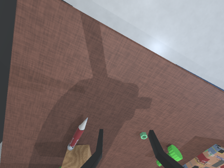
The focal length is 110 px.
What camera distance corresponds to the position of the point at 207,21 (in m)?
0.886

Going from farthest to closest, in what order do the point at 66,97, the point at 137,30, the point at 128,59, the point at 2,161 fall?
the point at 137,30 > the point at 2,161 > the point at 66,97 > the point at 128,59

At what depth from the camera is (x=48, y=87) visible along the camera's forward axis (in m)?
0.172

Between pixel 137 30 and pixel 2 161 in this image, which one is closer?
pixel 2 161

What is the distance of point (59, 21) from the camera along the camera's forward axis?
0.130 metres

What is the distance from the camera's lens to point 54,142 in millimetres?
233

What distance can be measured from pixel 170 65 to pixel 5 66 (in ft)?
1.860

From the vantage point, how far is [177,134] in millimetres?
235

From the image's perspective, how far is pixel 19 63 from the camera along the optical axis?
153mm

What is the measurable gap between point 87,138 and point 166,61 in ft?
0.688

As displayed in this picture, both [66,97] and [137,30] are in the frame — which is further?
[137,30]

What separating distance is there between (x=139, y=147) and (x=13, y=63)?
285mm

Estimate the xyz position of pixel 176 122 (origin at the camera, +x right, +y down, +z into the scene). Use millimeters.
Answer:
(128, 76, 218)

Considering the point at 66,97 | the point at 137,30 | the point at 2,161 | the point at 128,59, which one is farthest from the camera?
the point at 137,30

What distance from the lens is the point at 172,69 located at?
16.5cm

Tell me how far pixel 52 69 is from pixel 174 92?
0.198 metres

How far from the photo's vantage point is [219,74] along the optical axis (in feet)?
3.662

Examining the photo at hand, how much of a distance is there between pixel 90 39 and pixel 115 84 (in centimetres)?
7.5

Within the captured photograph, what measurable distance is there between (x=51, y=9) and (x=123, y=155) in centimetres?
31.1

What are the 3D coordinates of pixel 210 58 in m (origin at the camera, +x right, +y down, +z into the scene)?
(0.931, -0.240, 1.037)

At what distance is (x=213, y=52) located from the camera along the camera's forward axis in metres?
1.010

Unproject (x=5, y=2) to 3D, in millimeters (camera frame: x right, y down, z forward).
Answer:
(-314, -240, 311)
